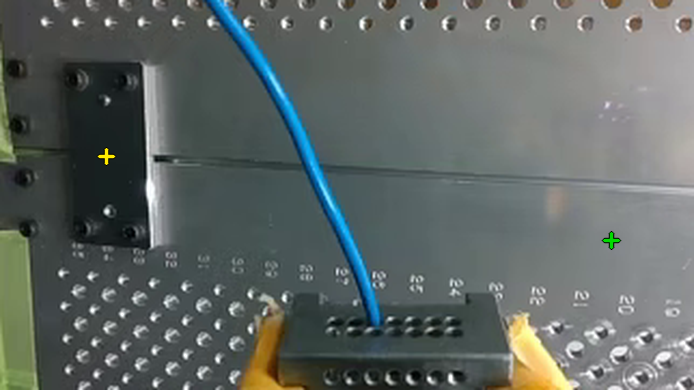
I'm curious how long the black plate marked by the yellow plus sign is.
roughly 98 mm
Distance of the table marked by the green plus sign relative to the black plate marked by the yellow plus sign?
roughly 266 mm
